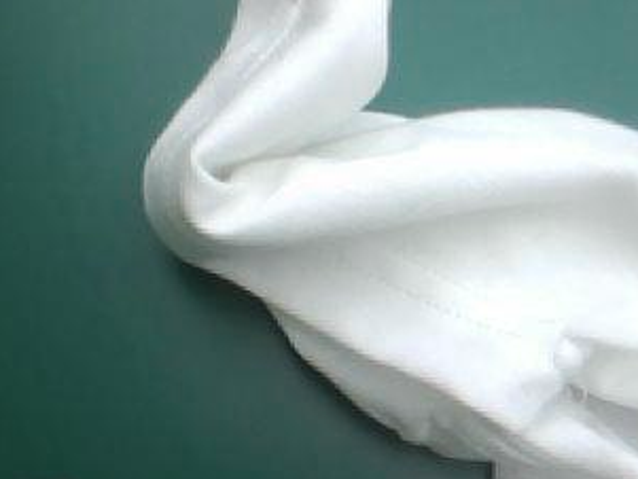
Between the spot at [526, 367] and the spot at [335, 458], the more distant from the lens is the spot at [335, 458].
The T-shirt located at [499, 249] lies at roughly 21.2 centimetres from the camera.
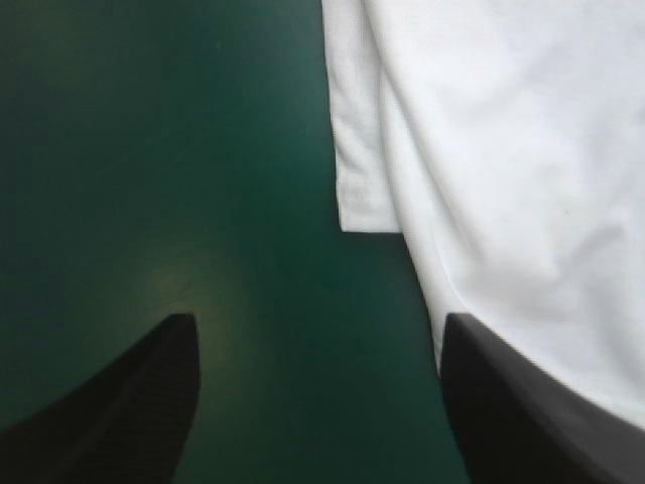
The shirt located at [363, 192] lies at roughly 24.1 centimetres from the camera.
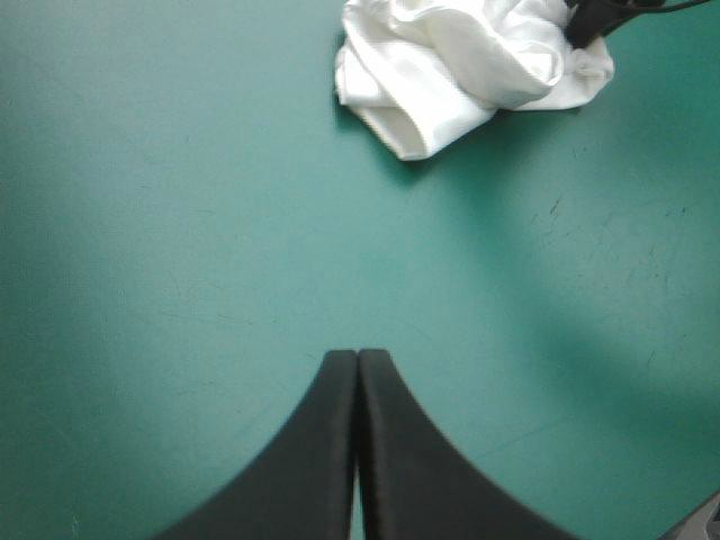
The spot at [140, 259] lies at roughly 36.1 centimetres from the camera.
